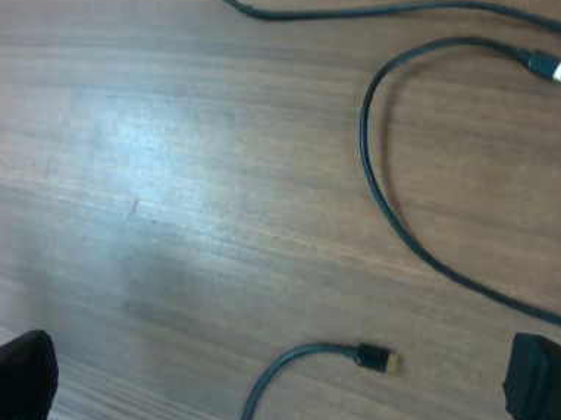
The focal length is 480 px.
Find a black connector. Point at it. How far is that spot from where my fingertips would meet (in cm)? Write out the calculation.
Where the fingertips would meet: at (287, 357), depth: about 9.5 cm
Black connector: at (376, 359), depth: about 32.0 cm
Ahead = object depth - fingertip depth = 32.0 - 9.5 = 22.5 cm
Right of the fingertips: about 5.9 cm
Down from the fingertips: about 8.4 cm
Distance = sqrt(ahead^2 + right^2 + down^2) = sqrt(22.5^2 + 5.9^2 + 8.4^2) = 24.7 cm
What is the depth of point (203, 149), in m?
0.402
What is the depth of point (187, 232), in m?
0.386
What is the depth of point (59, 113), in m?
0.453
